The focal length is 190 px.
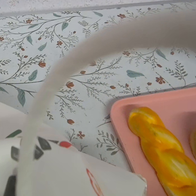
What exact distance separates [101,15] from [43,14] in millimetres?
153

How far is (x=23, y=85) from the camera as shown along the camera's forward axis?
1.150 feet

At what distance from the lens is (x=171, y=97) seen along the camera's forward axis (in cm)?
41.0

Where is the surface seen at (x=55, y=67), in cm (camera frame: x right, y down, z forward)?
(-8.6, -5.9, 39.1)

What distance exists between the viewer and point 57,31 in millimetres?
451

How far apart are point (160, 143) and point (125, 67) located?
165 millimetres

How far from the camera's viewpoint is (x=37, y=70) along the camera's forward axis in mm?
377

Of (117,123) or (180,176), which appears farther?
(117,123)

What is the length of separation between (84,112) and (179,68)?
0.221 m

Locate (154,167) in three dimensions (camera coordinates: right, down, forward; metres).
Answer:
(0.069, 0.087, 0.319)

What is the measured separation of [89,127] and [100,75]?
11.3 cm

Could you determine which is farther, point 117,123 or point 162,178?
point 117,123

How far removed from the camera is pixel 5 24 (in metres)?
0.429

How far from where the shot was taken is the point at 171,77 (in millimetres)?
446

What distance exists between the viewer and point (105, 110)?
1.204ft

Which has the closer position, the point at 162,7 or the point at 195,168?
the point at 195,168

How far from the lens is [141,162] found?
32.9 centimetres
